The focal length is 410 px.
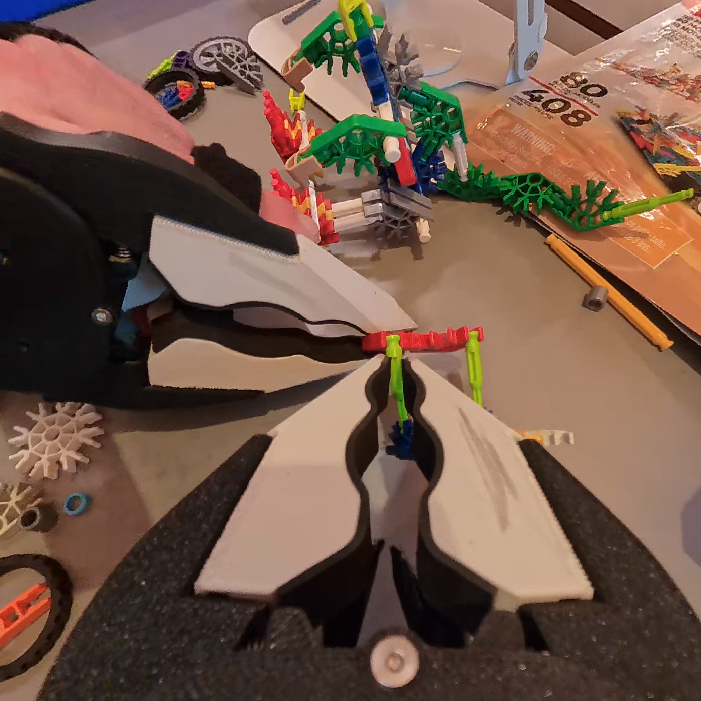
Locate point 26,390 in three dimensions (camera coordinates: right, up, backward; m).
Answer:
(-0.105, -0.016, -0.147)

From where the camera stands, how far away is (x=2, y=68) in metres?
0.137

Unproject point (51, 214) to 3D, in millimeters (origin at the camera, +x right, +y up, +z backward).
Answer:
(-72, 31, -115)

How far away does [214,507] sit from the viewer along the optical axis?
7.7cm

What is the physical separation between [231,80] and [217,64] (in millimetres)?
11

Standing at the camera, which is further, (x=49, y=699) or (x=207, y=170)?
(x=207, y=170)

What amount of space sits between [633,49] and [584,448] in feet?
1.004

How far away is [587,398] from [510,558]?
0.148m

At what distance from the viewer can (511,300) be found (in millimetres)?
213

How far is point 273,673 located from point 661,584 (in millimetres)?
60

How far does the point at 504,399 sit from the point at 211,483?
0.145m

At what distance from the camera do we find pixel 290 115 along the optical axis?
303mm

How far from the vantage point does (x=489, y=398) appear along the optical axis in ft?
0.613

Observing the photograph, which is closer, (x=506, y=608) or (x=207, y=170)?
(x=506, y=608)

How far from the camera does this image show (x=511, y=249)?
9.06 inches

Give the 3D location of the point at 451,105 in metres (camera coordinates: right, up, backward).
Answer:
(0.049, 0.110, -0.199)

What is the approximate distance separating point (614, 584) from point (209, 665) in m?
0.060

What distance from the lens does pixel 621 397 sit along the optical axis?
179mm

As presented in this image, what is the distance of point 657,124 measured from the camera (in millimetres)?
258

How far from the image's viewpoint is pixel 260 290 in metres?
0.143
